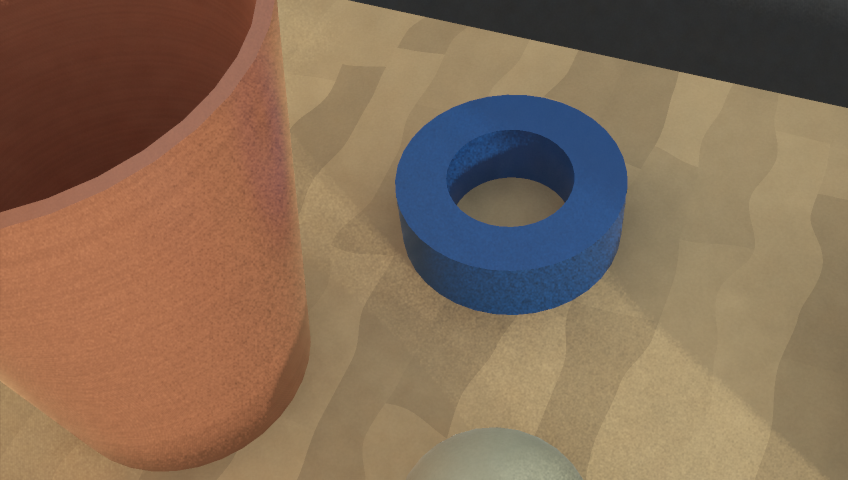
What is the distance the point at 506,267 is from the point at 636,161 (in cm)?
6.3

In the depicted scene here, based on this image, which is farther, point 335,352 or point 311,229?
point 311,229

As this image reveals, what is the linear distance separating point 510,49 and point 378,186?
66 millimetres

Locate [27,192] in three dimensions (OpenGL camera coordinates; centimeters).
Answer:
(-9.0, 1.1, -21.7)

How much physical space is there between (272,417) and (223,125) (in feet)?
0.33

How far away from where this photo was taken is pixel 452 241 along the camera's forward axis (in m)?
0.23

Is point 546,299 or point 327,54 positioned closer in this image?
point 546,299

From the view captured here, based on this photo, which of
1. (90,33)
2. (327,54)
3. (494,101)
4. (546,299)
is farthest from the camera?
(327,54)

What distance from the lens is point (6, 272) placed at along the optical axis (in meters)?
0.14

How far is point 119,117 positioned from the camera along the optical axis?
21.9 centimetres

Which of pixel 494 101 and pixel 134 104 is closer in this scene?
pixel 134 104

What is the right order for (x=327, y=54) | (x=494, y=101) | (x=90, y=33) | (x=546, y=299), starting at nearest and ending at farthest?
(x=90, y=33)
(x=546, y=299)
(x=494, y=101)
(x=327, y=54)

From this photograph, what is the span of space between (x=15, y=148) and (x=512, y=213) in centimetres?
12.3

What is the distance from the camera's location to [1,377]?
0.18 metres

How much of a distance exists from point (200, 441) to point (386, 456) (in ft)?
0.14

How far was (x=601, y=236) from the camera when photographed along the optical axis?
22.6 cm

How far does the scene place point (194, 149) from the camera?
13.9 cm

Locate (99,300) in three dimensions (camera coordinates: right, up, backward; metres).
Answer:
(-0.051, -0.009, -0.150)

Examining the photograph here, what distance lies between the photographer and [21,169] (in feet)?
0.70

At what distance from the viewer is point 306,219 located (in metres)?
0.26

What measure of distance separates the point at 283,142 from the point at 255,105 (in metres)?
0.02

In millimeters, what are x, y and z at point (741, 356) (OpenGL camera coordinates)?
(75, -27, -225)

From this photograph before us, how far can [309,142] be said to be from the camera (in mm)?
279
